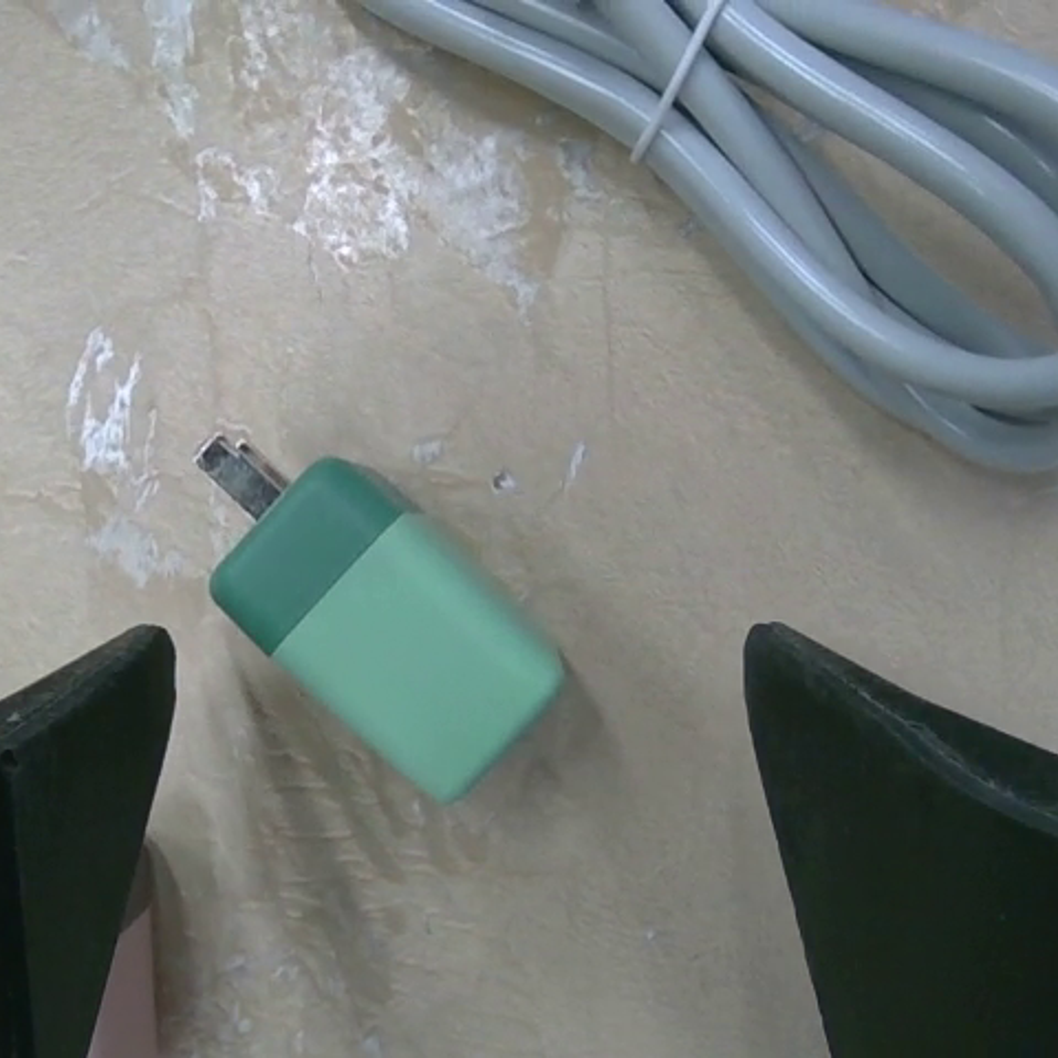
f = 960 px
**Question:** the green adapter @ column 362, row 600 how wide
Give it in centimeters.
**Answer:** About 2.7 cm.

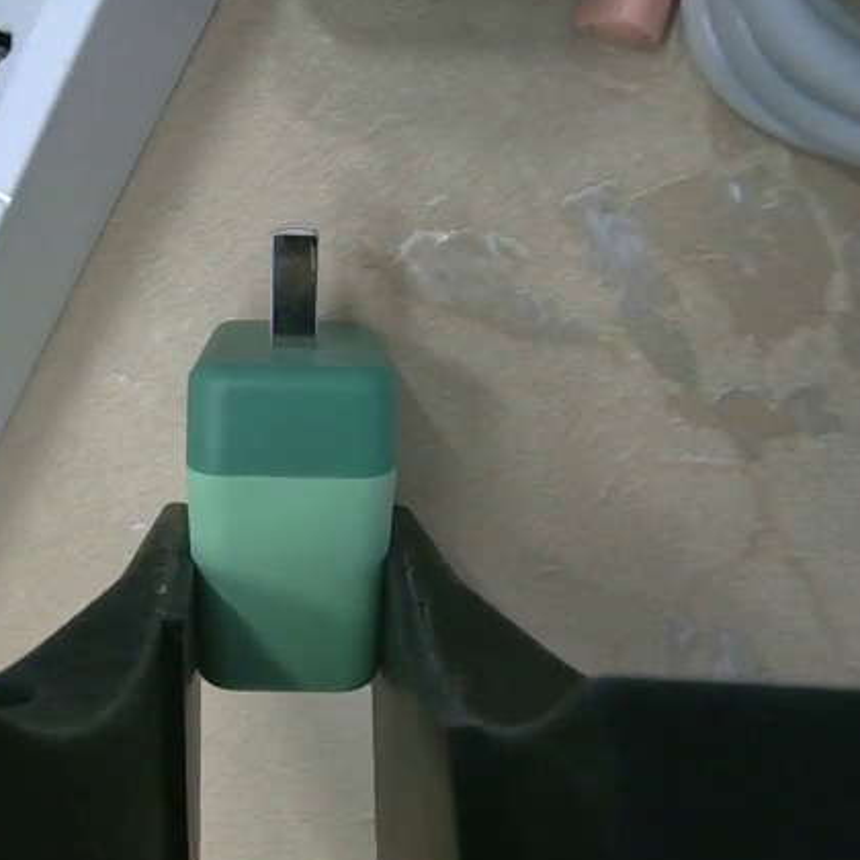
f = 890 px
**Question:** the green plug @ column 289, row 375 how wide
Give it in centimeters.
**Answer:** About 2.6 cm.

